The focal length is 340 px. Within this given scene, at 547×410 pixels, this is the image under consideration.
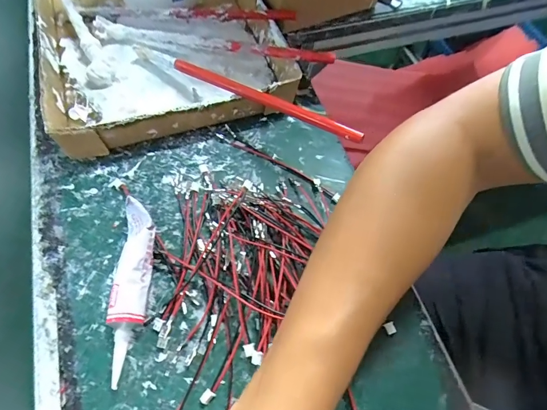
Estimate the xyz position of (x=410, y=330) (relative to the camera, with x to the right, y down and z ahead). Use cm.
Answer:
(10.6, 9.6, 26.3)

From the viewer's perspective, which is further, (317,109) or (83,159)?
(317,109)

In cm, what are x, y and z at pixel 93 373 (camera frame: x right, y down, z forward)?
(-12.7, 11.8, 24.0)

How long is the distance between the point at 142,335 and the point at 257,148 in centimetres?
19.3

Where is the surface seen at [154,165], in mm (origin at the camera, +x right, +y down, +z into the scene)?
(-112, -38, 322)

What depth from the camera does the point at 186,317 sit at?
10.21 inches

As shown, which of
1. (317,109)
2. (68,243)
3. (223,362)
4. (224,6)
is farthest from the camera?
(224,6)

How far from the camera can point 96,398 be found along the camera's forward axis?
232mm

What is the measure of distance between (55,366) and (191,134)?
222 millimetres

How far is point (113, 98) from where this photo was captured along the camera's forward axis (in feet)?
1.15

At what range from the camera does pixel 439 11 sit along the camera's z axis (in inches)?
17.50

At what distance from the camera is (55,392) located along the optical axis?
0.23 m

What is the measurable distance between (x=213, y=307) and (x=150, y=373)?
0.202ft

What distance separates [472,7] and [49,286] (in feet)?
1.91

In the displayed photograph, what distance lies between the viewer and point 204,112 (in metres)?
0.33

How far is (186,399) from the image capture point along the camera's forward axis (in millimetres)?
235

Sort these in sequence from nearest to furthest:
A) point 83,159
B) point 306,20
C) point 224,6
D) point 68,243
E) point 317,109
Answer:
point 68,243 → point 83,159 → point 317,109 → point 224,6 → point 306,20

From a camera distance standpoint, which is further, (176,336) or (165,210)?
(165,210)

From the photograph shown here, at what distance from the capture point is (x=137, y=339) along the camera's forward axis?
251 millimetres

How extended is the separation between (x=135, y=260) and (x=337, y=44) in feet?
1.25

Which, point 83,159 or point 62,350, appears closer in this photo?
point 62,350

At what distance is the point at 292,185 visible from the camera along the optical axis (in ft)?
1.03

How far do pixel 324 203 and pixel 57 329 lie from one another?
0.768 feet
